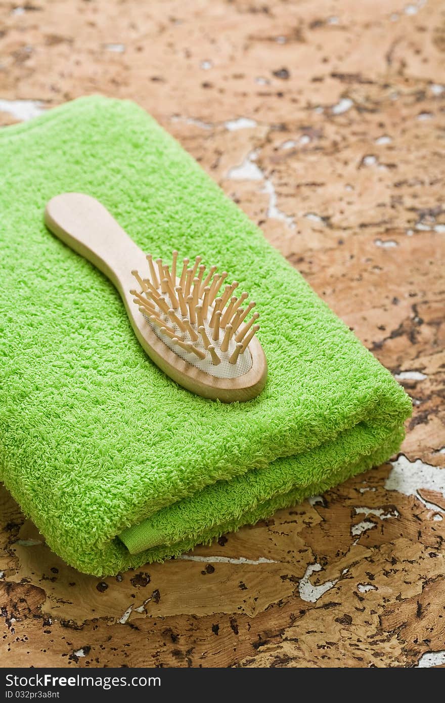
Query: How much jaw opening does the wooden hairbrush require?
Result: 5.3 centimetres.
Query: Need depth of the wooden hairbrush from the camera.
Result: 62.6 centimetres.
